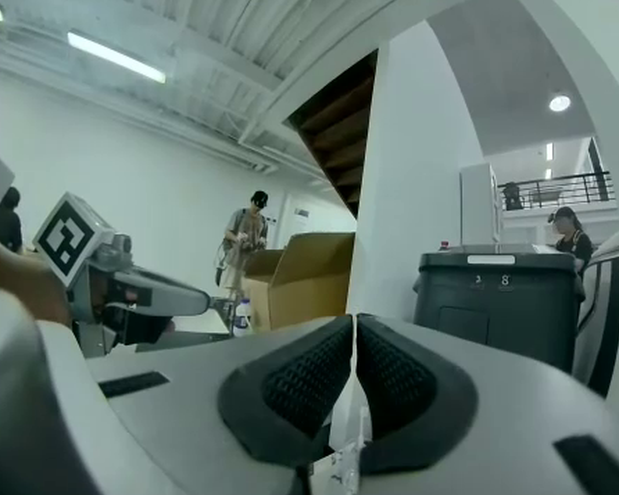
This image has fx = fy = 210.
Question: Judging by depth only, is the spot at pixel 315,300 nearer to the viewer than the spot at pixel 372,351? (yes/no)
Answer: No

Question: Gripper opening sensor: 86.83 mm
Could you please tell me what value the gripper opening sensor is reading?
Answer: The gripper opening sensor is reading 86.83 mm.

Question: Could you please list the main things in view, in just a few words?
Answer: Gripper fingers, cardboard box, dark bin, people, black-and-white marker, stairs, ceiling light

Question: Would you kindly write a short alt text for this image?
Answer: A wide-angle view past a gripper's dark fingertips shows people and boxes in a bright room.

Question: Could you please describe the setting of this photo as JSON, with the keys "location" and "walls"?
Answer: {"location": "indoors", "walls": "white"}

Question: Give the depth of the dark bin seen at 503,307 relative to the camera.
Answer: Approximately 0.432 m

Question: I want to know how far the spot at pixel 372,351 is from the dark bin seen at 503,307.
Answer: Approximately 0.617 m

